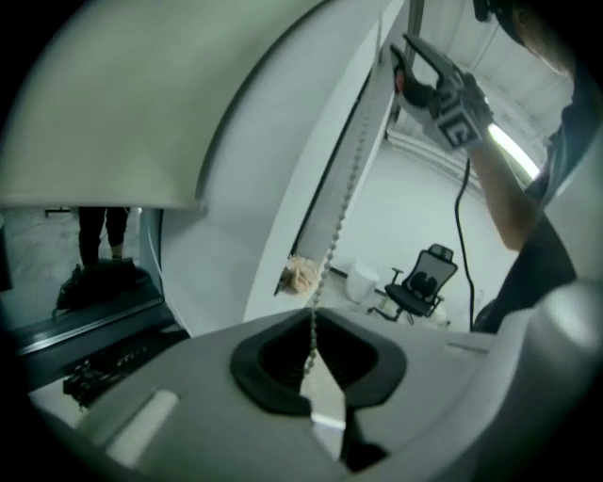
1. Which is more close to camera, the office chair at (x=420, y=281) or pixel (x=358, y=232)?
the office chair at (x=420, y=281)
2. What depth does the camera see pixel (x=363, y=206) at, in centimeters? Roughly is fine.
232 cm
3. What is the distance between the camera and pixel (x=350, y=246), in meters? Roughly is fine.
2.47 m
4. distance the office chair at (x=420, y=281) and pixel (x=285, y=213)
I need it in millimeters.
2079 mm
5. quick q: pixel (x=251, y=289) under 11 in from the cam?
yes
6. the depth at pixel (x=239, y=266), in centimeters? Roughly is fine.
19 cm
